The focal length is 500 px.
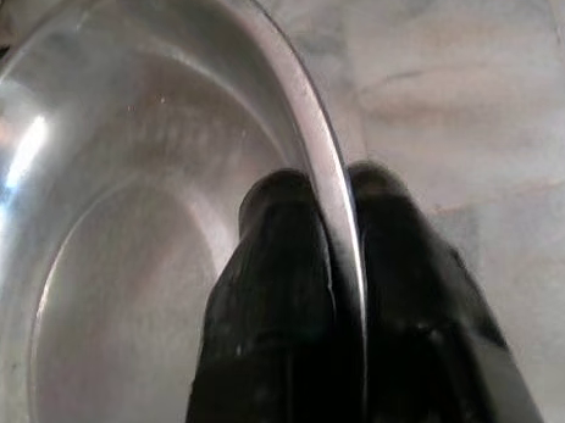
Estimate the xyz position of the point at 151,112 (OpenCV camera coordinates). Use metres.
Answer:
(-0.041, -0.031, 0.153)

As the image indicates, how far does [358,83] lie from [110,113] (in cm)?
64.7

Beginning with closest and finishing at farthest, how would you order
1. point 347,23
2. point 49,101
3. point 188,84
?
point 188,84 < point 49,101 < point 347,23

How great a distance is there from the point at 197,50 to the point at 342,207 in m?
0.08

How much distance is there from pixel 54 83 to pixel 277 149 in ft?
0.31

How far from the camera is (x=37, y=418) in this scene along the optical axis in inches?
6.53

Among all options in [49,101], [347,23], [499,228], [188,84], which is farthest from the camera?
[347,23]

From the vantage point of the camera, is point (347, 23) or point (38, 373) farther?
point (347, 23)

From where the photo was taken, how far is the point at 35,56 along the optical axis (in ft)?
0.52

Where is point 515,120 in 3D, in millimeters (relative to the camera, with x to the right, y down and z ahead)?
(306, -121, 623)

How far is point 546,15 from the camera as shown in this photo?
605 millimetres

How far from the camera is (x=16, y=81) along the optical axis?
0.17m

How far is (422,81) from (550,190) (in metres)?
0.23

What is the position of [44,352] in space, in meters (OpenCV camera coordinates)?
(-0.081, 0.048, 0.173)

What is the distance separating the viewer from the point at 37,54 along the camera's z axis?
15.8 cm

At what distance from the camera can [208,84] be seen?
13.1 cm

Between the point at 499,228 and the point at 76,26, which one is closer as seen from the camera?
the point at 76,26

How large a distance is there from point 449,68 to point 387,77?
0.316ft

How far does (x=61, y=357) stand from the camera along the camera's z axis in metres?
0.17

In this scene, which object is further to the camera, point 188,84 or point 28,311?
point 28,311

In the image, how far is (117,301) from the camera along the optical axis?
15.3cm

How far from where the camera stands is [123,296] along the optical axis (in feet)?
0.50

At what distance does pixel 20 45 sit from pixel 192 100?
67 millimetres
